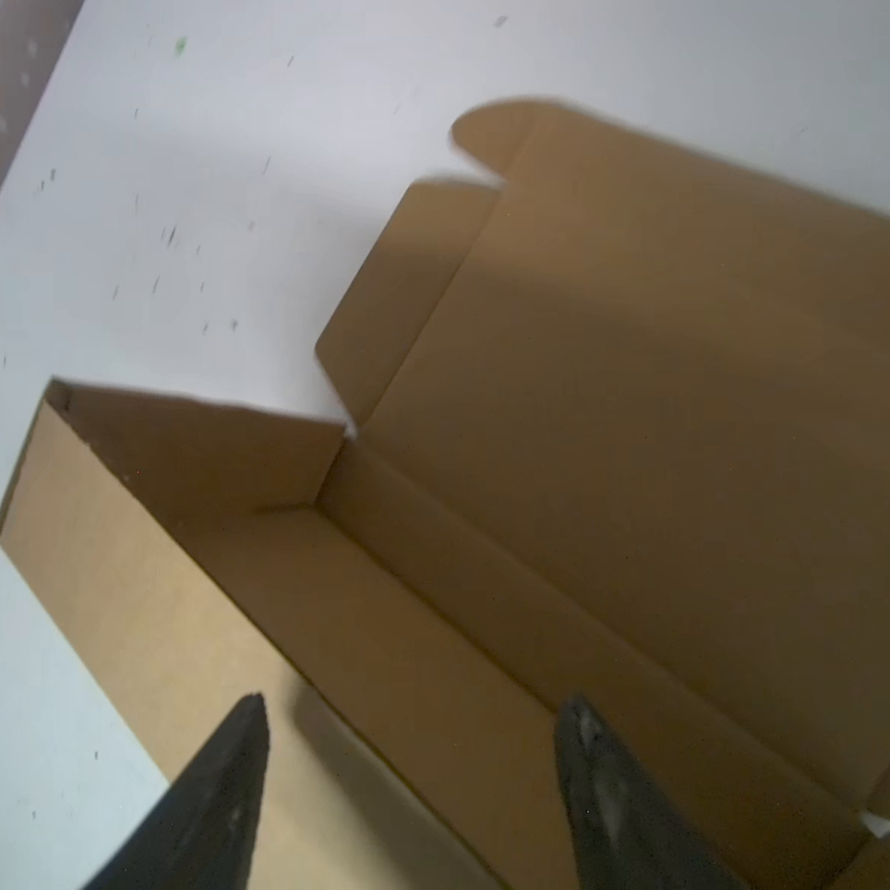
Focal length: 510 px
- Mirror this picture across its vertical midline: is the plain brown cardboard box at <727, 478> now left or right of centre?
- Left
- If an object sitting exactly at the photo's centre swapped places with the plain brown cardboard box at <727, 478>, which way would that object move, right or left?
- Right
